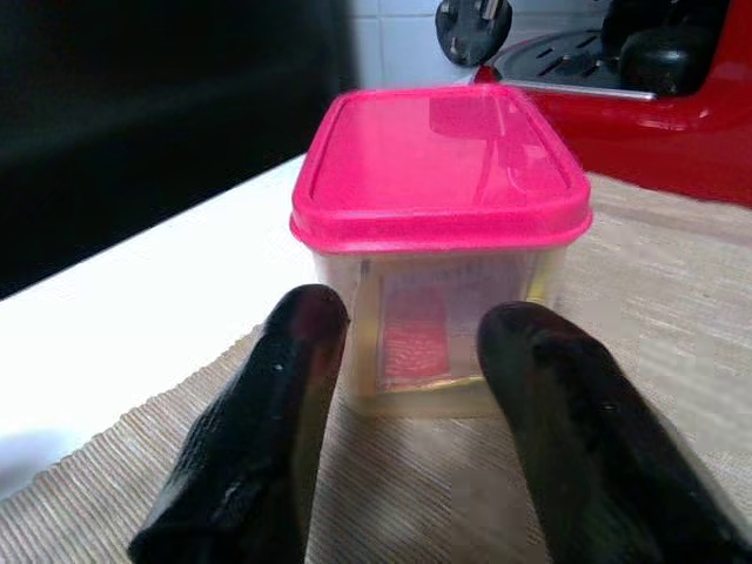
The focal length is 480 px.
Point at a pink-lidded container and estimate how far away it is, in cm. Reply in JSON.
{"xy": [411, 169], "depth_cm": 13.2}
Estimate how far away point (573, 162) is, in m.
0.122
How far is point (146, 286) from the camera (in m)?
0.207
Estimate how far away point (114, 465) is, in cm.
13.0
